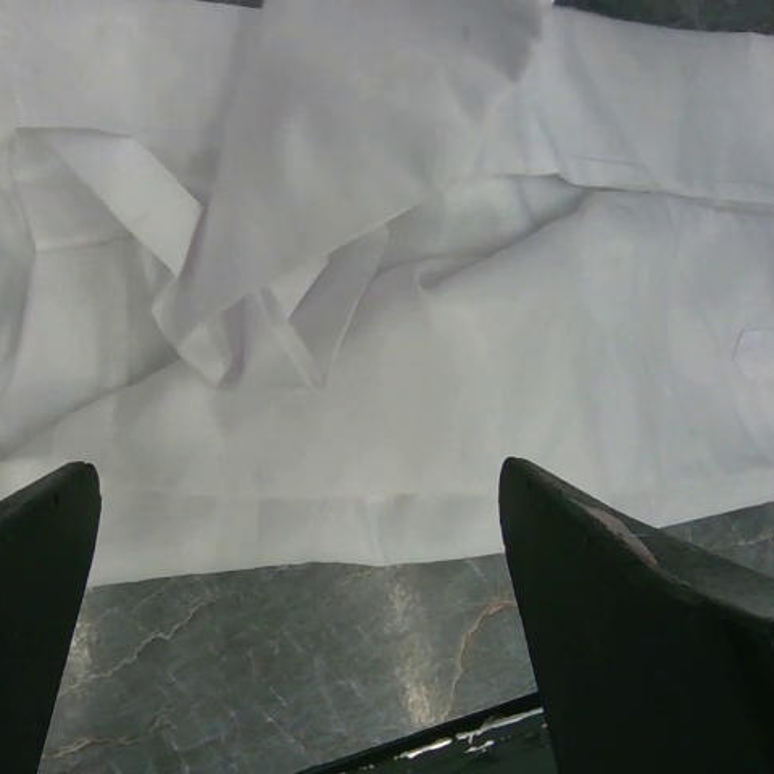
To be in line with the white cloth at (652,178), the fingertips should slide one hundred ninety millimetres to the right.
Along where the gripper points, the separation between its tips and the white cloth at (652,178) is two hundred forty-one millimetres.
